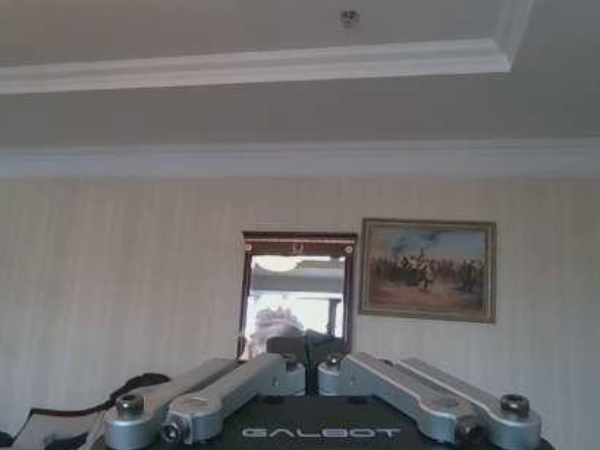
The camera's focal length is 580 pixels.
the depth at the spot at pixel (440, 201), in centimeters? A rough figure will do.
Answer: 367 cm
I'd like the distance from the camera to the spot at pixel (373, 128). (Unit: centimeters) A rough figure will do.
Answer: 353 cm
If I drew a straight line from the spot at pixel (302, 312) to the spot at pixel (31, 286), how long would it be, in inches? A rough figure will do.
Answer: 80 in
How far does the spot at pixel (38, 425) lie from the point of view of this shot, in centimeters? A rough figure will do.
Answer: 372 cm
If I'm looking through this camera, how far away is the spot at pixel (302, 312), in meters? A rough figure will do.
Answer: 3.57 m
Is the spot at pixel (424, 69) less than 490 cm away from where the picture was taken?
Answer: yes
